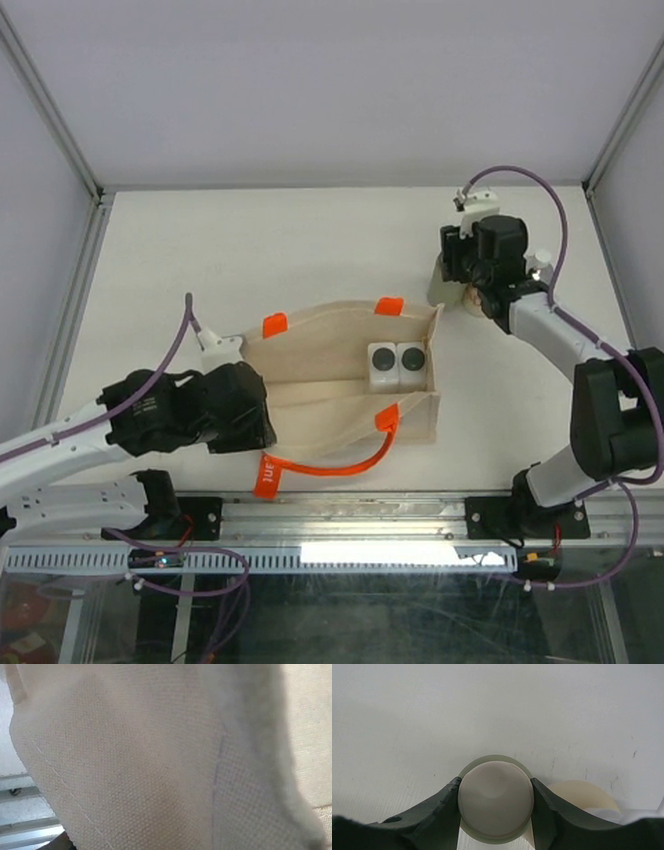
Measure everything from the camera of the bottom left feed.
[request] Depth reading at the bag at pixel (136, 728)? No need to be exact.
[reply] 112 millimetres
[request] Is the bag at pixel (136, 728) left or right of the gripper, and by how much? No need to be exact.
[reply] 6 millimetres left
